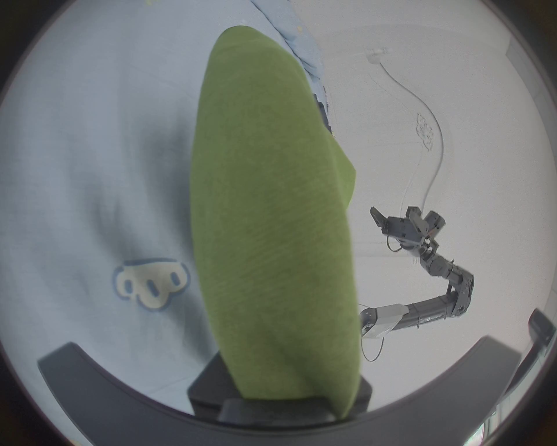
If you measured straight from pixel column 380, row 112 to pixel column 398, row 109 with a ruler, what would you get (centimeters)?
It's about 11.5 centimeters.
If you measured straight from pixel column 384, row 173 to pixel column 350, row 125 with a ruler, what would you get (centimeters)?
It's about 35.2 centimeters.
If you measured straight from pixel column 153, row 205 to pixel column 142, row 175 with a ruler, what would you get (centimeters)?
It's about 2.1 centimeters.
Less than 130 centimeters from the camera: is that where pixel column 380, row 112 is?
Yes.
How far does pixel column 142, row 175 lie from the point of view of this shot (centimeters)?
7.5 centimeters.
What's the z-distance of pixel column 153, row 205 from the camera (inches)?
About 3.3 inches.
